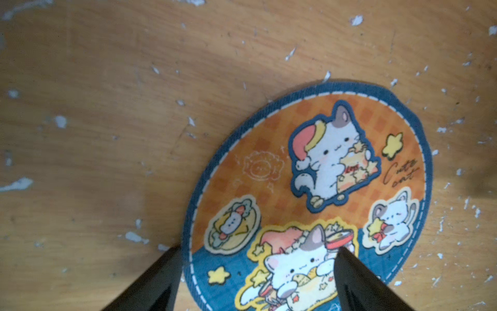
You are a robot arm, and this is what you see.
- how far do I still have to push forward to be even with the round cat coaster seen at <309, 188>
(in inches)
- 0.8 in
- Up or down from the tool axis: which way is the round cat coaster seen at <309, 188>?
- up
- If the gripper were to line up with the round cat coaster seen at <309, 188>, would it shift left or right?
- right
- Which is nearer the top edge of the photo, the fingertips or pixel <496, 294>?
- the fingertips
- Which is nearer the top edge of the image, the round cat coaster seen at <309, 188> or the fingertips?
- the round cat coaster seen at <309, 188>
